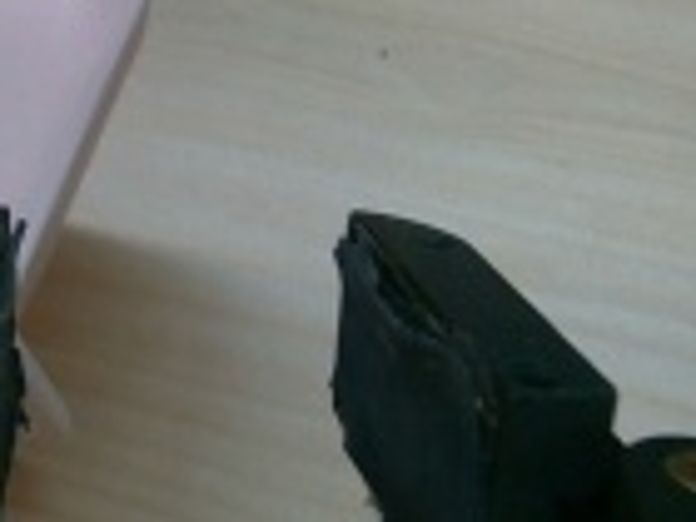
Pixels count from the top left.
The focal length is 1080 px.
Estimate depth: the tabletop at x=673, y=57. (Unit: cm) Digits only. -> 27.6
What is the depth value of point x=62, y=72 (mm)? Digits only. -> 180
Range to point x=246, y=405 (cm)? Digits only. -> 24.4
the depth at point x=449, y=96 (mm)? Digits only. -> 270
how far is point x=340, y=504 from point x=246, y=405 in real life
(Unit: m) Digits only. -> 0.029
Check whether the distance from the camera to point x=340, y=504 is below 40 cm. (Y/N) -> Y
